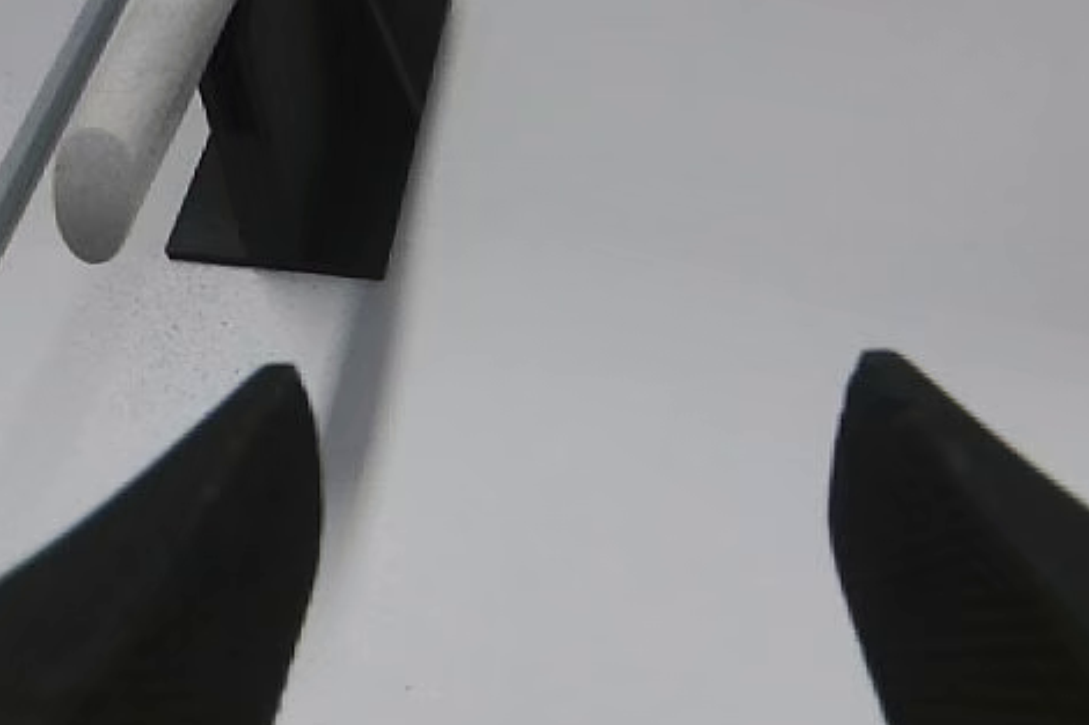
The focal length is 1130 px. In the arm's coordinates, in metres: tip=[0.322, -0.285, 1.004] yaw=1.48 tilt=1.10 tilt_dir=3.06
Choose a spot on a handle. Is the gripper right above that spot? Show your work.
Handle: at (163, 59)
Where the gripper would land: below the image
Error right in the image ≈ -0.098 m
Error up in the image ≈ 0.144 m
Image right, in the arm's axes = (cos(yaw), sin(yaw)) = (cos(1.48), sin(1.48)) = (0.091, 0.996)
Image up, in the arm's axes = (-sin(yaw), cos(yaw)) = (-0.996, 0.091)
Move = error right × image right + error up × image up = -0.098 × (0.091, 0.996) + 0.144 × (-0.996, 0.091) = (-0.152, -0.085) m
Target = tip + move = (0.322, -0.285) + (-0.152, -0.085) = (0.170, -0.370) m
Distance to move = √((-0.152)² + (-0.085)²) = 0.174 m
Lined up (within 0.02 m)? 0.174 ≥ 0.02, so no
